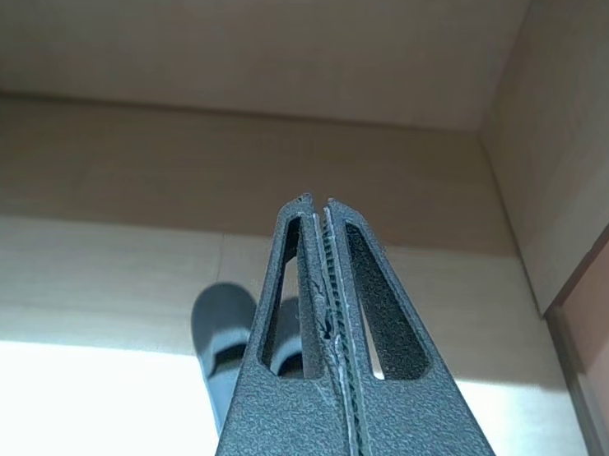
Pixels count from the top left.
**Question:** Please report the distance between the lens and the point at 240,51. In cm, please.
**Answer:** 114 cm

**Question:** how far away is the point at 479,80 from the point at 331,102
In cm, please.
**Answer:** 32 cm

**Question:** What is the distance between the camera and the point at 467,78? In cm, please.
**Answer:** 117 cm

**Question:** Tell me the distance between the camera and the point at 479,297. In cm, please.
**Answer:** 93 cm

**Question:** How far is it from the point at 240,51 over to the point at 298,100? In cm, please.
**Answer:** 17 cm

**Question:** Camera distance of the point at 298,100? In cm, please.
**Answer:** 122 cm

